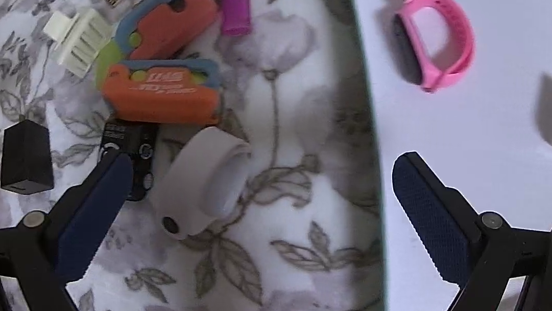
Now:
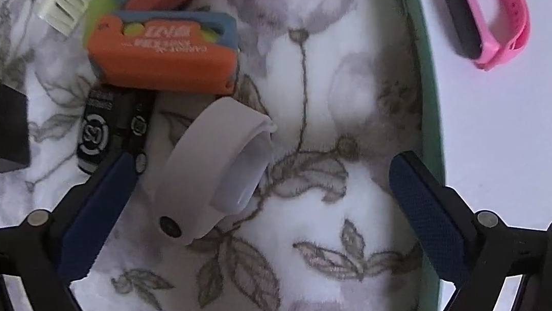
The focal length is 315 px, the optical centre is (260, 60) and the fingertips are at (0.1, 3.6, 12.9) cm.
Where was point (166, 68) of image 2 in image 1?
[165, 106]
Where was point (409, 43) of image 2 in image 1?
[362, 75]
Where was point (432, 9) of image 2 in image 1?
[382, 44]
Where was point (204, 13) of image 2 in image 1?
[193, 59]
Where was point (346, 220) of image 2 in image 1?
[313, 222]
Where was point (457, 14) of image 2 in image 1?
[404, 47]
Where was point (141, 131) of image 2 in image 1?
[147, 155]
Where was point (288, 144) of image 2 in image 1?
[263, 162]
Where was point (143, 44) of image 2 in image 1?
[146, 87]
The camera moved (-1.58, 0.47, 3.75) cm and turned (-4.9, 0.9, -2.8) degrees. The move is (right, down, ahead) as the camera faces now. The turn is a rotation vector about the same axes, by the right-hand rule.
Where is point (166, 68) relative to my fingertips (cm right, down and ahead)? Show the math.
Match in image 1: (165, 106)
Lens distortion: small
Without the rotation = (165, 106) rotated by (4.9, -0.9, 2.8) degrees = (159, 74)
Shift in x = 159 − 166 = -7 px, too small to triangulate
Depth ≈ 12.8 cm
Right of the camera = (x − centre x) × depth / focal length = (166 − 260) × 12.8 / 315 = -3.8 cm
Down from the camera = (y − centre y) × depth / focal length = (68 − 60) × 12.8 / 315 = 0.3 cm
Offset = (right, down, depth) − fingertips = (-3.8, 0.3, 12.8) − (0.1, 3.6, 12.9) = (-3.9, -3.3, -0.1) cm
Would the fingertips close on that exact spot? no
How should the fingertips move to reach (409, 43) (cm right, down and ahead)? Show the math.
Match in image 1: (362, 75)
Lens distortion: too large to triangulate
Depth ≈ 14.5 cm
Right of the camera ≈ 7.5 cm
Down from the camera ≈ -0.9 cm
Offset = (right, down, depth) − fingertips = (7.5, -0.9, 14.5) − (0.1, 3.6, 12.9) = (7.4, -4.5, 1.6) cm
Would the fingertips close on that exact spot? no
